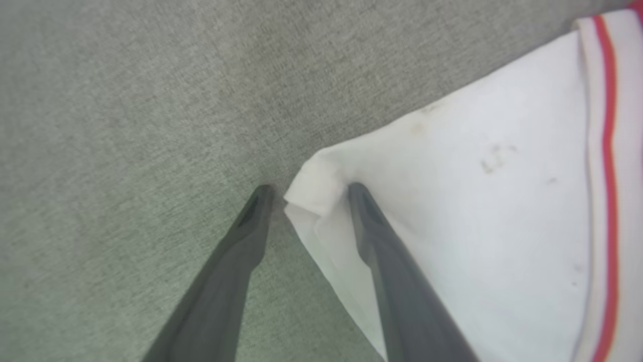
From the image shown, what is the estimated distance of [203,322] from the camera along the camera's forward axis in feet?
0.191

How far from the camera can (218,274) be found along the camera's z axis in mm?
67

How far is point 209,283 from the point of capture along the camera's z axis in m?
0.064

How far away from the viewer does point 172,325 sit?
0.055 meters
